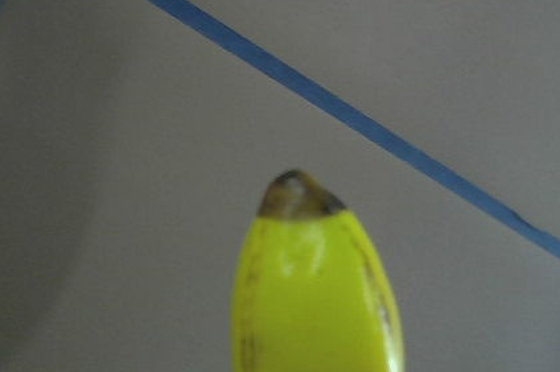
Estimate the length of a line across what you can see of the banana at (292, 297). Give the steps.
Real span ≈ 3.4 cm
Edges: (233, 297), (392, 297)
Span in pixels = 392 - 233 = 159 px
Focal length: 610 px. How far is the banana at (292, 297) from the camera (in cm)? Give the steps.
Depth = focal length · real span / span in pixels = 610 · 3.4 / 159 = 13.0 cm
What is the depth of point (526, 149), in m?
0.358
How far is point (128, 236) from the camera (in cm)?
27.4
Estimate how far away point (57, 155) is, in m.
0.262
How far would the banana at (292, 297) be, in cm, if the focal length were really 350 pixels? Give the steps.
Depth = focal length · real span / span in pixels = 350 · 3.4 / 159 = 7.5 cm
